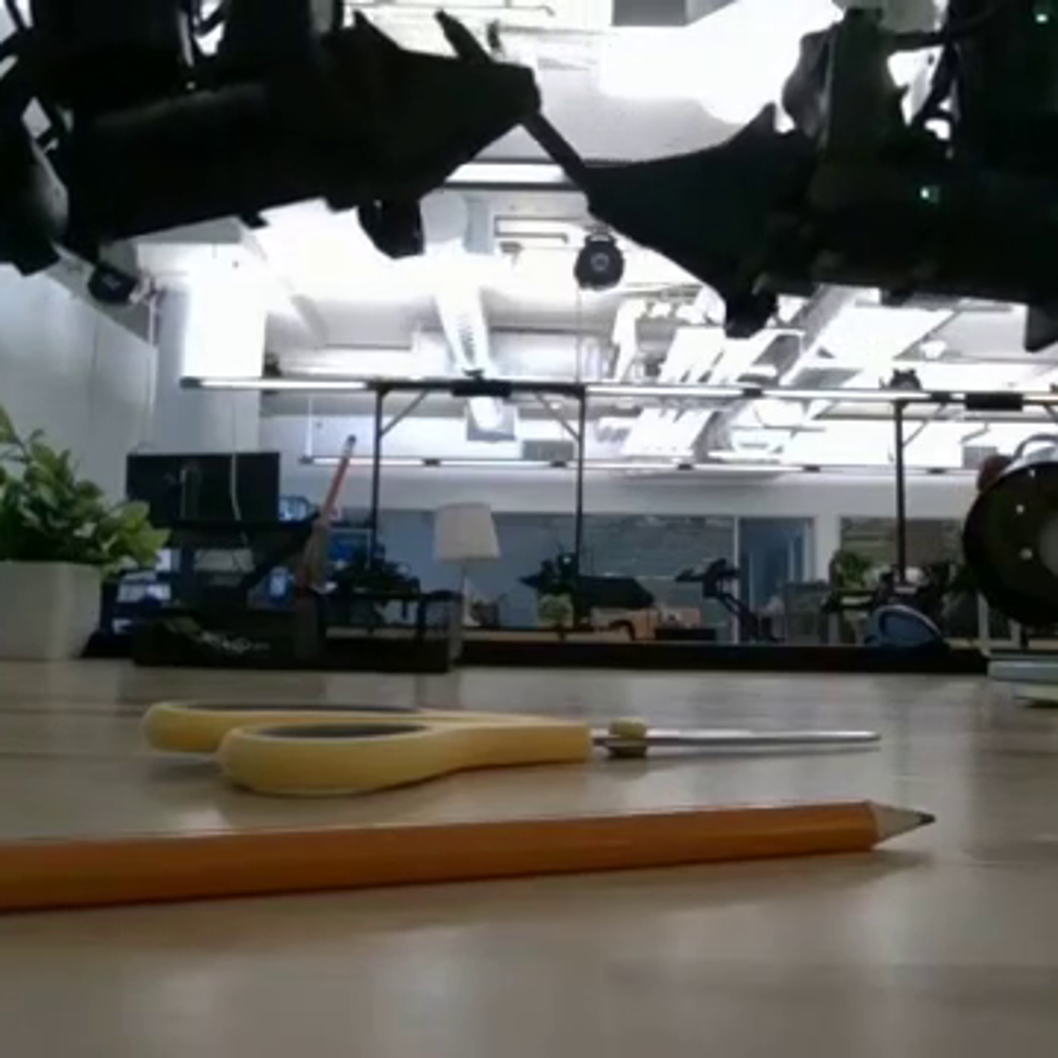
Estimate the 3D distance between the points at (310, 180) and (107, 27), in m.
0.11
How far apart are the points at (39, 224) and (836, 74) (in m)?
0.35
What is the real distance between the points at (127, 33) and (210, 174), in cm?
7.5
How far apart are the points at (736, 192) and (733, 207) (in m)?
0.01
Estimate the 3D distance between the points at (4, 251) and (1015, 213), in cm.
44.4
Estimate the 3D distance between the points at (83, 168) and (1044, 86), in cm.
41.1
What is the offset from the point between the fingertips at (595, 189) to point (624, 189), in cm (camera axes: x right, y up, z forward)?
1.2, -0.4, -1.0
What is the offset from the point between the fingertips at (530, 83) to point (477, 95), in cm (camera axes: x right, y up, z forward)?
-2.3, -1.1, -1.2
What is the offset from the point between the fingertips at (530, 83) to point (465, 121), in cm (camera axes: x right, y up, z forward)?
-2.8, -2.1, -0.9
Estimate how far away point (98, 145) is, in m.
0.42
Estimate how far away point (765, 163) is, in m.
0.38
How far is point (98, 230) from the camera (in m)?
0.43
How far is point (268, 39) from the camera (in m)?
0.34
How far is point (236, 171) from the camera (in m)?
0.42
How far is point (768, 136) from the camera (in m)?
0.39
